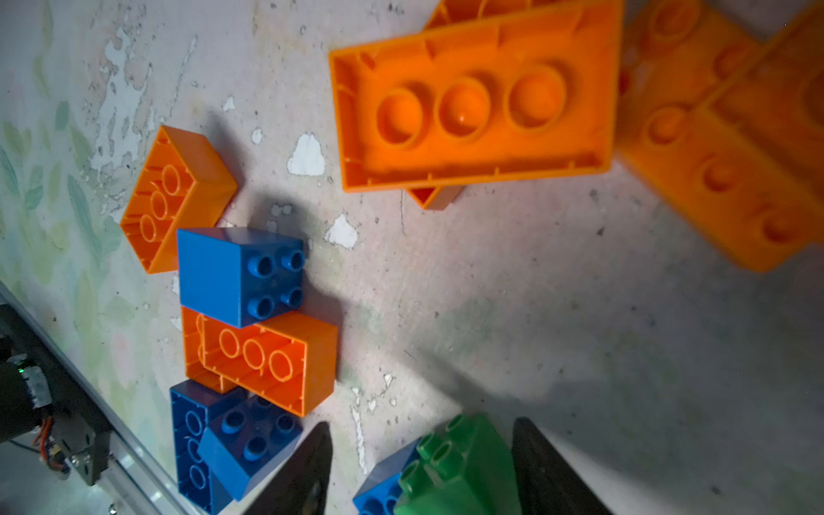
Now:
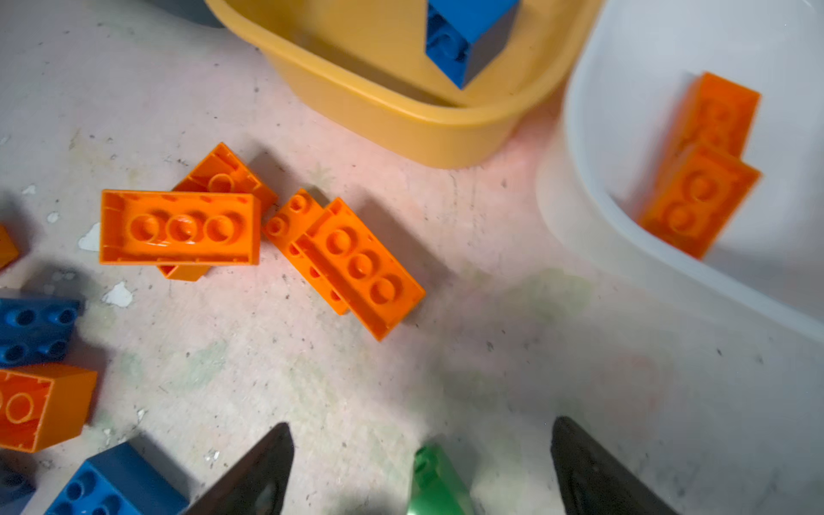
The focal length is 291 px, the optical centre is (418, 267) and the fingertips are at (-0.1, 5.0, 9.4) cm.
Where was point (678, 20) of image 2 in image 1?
out of view
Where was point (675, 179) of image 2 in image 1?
out of view
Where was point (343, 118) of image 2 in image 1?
out of view
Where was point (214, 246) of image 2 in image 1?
[513, 142]
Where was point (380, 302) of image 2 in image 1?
out of view
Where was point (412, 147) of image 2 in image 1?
out of view
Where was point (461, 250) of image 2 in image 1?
out of view
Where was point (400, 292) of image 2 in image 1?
out of view
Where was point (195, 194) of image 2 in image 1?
[487, 26]
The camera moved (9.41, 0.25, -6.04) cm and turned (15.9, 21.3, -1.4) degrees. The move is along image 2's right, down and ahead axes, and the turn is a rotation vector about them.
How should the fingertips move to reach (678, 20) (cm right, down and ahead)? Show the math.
Same point in image 1: out of view, so can't triangulate
Depth by eye ≈ 17.6 cm
Right of the camera ≈ 15.7 cm
Down from the camera ≈ -14.1 cm
From the fingertips = (right, down, depth) − fingertips = (15.7, -14.1, 17.6) − (-0.1, 5.0, 9.4) = (15.8, -19.1, 8.2) cm
Between the fingers? no
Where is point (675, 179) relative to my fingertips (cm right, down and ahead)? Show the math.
Same point in image 1: out of view, so can't triangulate
Depth by eye ≈ 14.5 cm
Right of the camera ≈ 12.8 cm
Down from the camera ≈ -4.2 cm
From the fingertips = (right, down, depth) − fingertips = (12.8, -4.2, 14.5) − (-0.1, 5.0, 9.4) = (12.9, -9.2, 5.1) cm
Between the fingers? no
